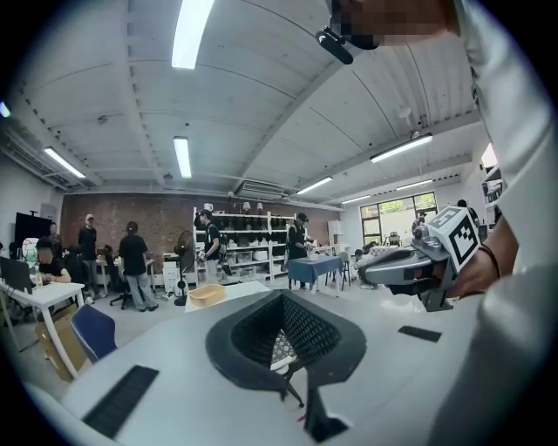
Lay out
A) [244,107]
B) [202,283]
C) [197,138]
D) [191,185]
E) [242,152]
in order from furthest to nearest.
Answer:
1. [191,185]
2. [202,283]
3. [242,152]
4. [197,138]
5. [244,107]

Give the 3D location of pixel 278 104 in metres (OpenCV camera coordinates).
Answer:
(-0.013, -1.605, 1.395)

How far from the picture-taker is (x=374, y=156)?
197.1cm

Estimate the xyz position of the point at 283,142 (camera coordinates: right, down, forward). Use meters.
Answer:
(0.078, -1.528, 2.192)

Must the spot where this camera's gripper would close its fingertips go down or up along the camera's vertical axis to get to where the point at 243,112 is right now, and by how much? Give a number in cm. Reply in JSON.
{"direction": "up", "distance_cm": 162.1}

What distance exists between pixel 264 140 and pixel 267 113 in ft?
1.71

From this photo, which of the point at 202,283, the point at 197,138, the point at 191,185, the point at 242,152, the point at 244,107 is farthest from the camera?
the point at 191,185

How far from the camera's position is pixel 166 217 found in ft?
9.51

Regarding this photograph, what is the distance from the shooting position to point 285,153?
254.7 centimetres

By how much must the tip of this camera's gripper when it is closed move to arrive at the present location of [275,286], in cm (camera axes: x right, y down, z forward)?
(-10.0, 151.5, 309.6)

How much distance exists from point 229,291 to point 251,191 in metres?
3.37

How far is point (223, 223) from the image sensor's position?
3.25m

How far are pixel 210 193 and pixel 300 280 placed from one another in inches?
131.83

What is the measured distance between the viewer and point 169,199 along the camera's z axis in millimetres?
2986

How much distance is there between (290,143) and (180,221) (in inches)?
132.14

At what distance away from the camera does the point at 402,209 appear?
13.357 feet

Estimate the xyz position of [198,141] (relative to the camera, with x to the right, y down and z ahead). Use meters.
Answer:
(-1.430, -1.480, 1.881)

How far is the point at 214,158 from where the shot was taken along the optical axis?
2454 mm

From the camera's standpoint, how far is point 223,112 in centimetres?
141.7

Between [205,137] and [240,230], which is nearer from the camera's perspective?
[205,137]

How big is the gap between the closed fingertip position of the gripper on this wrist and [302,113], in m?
2.23

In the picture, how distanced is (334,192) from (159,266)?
240.72 inches

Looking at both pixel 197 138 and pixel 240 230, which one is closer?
pixel 197 138

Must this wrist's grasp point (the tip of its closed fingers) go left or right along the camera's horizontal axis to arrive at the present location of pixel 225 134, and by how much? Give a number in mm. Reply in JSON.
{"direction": "left", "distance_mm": 909}

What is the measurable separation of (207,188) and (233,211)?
1074 mm

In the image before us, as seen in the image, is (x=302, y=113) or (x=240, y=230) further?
(x=240, y=230)

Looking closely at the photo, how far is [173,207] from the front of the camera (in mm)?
3026
